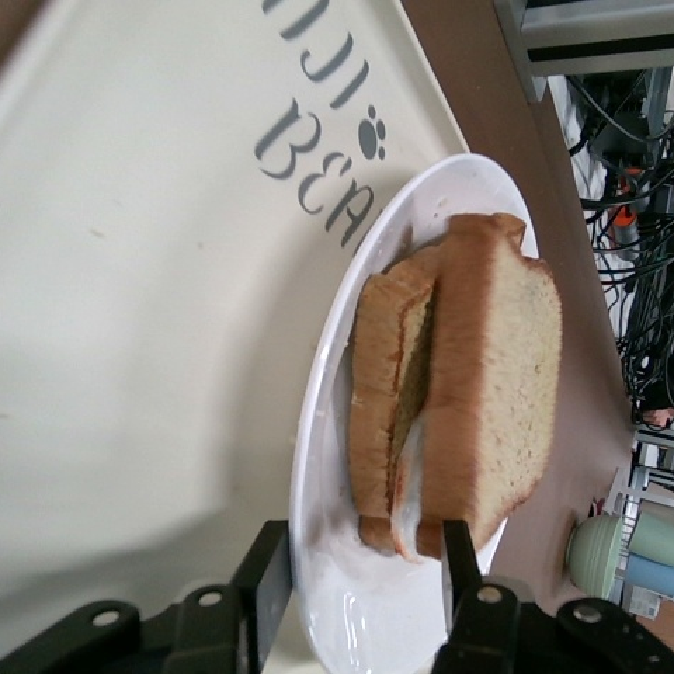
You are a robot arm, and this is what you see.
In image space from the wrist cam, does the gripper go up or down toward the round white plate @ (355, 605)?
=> Down.
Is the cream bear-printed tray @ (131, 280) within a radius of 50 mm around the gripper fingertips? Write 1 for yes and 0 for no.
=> 0
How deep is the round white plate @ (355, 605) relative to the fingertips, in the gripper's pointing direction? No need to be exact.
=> Approximately 45 mm.
